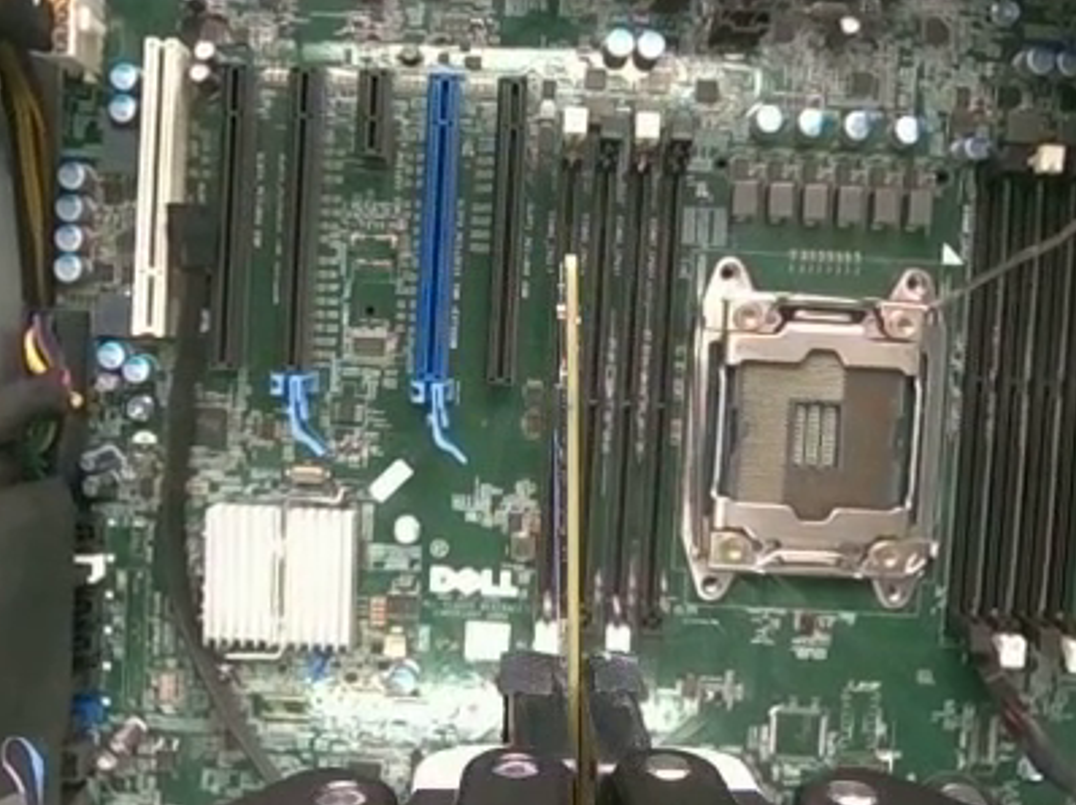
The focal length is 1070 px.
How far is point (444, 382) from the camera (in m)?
0.311
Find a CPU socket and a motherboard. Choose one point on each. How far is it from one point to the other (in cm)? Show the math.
CPU socket: pixel (815, 395), depth ~ 31.9 cm
Motherboard: pixel (761, 133), depth ~ 31.5 cm
Gap across the image ~ 8.0 cm
Depth gap = 31.9 - 31.5 = 0.4 cm
Straight-line distance = sqrt(gap across the image**2 + depth gap**2) = sqrt(8.0**2 + 0.4**2) = 8.0 cm
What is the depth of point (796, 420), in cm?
31.9
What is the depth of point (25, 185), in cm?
30.7
